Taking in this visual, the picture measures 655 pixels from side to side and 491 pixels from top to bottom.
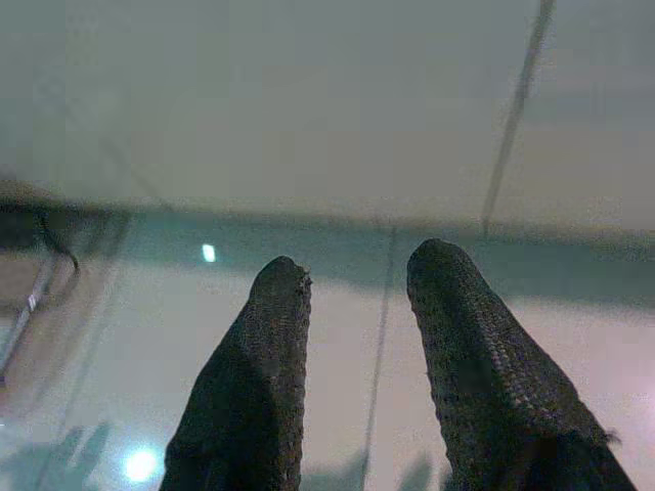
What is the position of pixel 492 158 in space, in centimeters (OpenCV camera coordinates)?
(18.8, -10.1, 48.5)

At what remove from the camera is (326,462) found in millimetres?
637

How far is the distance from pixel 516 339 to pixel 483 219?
596 millimetres

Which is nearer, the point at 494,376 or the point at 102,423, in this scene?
the point at 494,376

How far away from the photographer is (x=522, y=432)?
0.06m

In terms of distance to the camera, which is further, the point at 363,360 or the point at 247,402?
the point at 363,360

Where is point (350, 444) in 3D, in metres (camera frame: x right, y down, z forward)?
(0.030, 0.309, 0.644)

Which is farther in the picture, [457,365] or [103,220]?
[103,220]

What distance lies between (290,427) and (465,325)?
33 millimetres

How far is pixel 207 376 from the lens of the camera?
0.07m

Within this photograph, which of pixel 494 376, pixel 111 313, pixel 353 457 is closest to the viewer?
pixel 494 376

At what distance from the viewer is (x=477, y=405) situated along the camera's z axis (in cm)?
6.4

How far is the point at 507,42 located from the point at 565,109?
10.5 cm

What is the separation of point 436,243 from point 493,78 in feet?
1.11

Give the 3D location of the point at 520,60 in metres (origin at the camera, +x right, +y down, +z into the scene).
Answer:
(0.161, -0.156, 0.352)

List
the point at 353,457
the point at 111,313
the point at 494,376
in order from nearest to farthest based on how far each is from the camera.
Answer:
1. the point at 494,376
2. the point at 353,457
3. the point at 111,313

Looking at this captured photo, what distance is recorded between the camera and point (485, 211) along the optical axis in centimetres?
60.1

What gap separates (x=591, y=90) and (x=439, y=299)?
38.7 centimetres

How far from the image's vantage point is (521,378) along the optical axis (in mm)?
60

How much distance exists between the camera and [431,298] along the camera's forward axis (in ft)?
0.28

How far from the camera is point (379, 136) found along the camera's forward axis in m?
0.49

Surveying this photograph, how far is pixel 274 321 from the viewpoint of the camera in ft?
0.24

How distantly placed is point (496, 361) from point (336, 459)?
0.66 meters
